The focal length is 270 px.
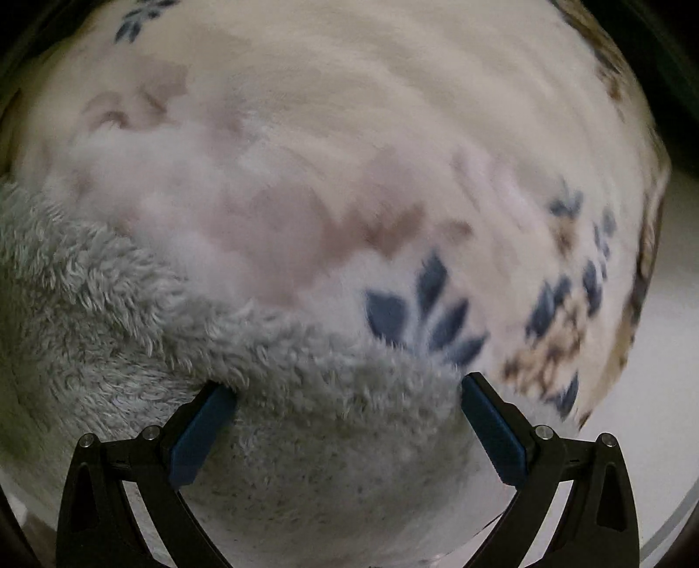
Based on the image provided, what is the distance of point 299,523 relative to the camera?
8.7cm

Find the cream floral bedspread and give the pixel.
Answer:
(350,109)
